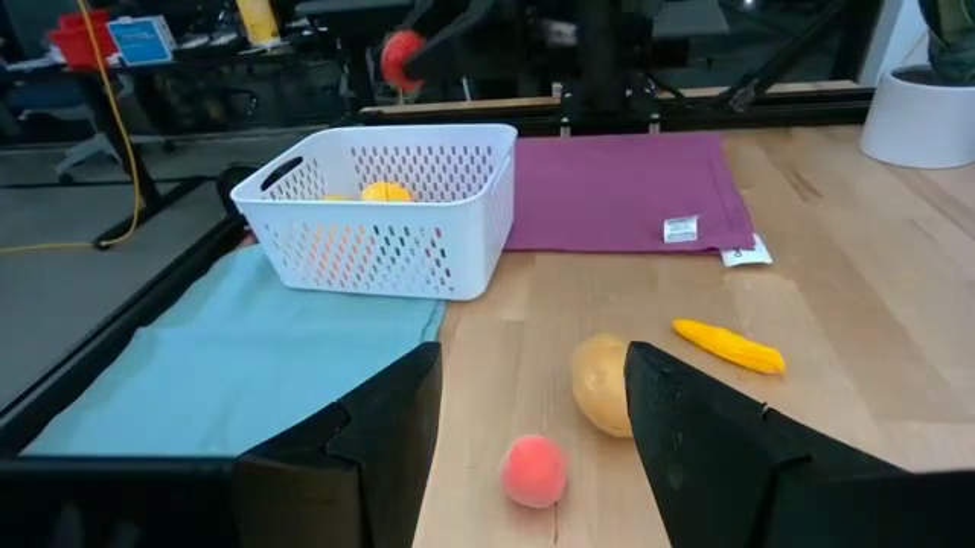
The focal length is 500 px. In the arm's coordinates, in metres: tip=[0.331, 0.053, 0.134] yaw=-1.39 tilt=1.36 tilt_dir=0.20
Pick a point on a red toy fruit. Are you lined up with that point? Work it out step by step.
Red toy fruit: pixel (533, 469)
Spot straight below the gripper: below the picture
Offset right in the picture ≈ -0.003 m
Offset up in the picture ≈ 0.056 m
Picture right, in the arm's axes = (cos(yaw), sin(yaw)) = (cos(-1.39), sin(-1.39)) = (0.180, -0.984)
Picture up, in the arm's axes = (-sin(yaw), cos(yaw)) = (0.984, 0.180)
Move = offset right × picture right + offset up × picture up = -0.003 × (0.180, -0.984) + 0.056 × (0.984, 0.180) = (0.055, 0.013) m
Target = tip + move = (0.331, 0.053) + (0.055, 0.013) = (0.386, 0.066) m
Distance to move = √(0.055² + 0.013²) = 0.057 m
Lined up (within 0.02 m)? 0.057 ≥ 0.02, so no
